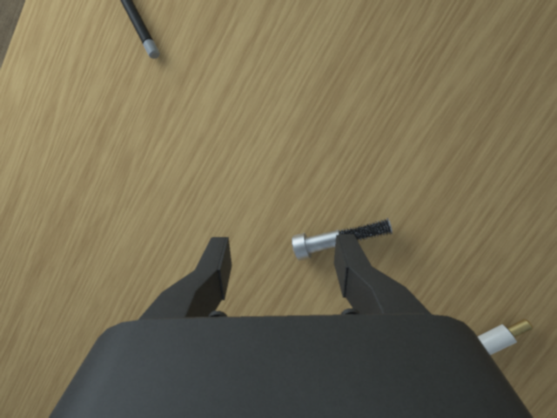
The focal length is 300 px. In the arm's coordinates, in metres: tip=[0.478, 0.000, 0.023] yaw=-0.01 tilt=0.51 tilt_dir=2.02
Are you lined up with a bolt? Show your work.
Bolt: at (328, 239)
Spot straight below the gripper: (300, 236)
Offset right in the image ≈ 0.016 m
Offset up in the image ≈ -0.002 m
Image right, in the arm's axes = (cos(yaw), sin(yaw)) = (cos(-0.01), sin(-0.01)) = (1.000, -0.010)
Image up, in the arm's axes = (-sin(yaw), cos(yaw)) = (0.010, 1.000)
Move = offset right × image right + offset up × image up = 0.016 × (1.000, -0.010) + (-0.002) × (0.010, 1.000) = (0.016, -0.002) m
New position = tip + move = (0.478, 0.000) + (0.016, -0.002) = (0.494, -0.002) m
Distance to move = √(0.016² + (-0.002)²) = 0.016 m
Lined up (within 0.02 m)? 0.016 < 0.02, so yes
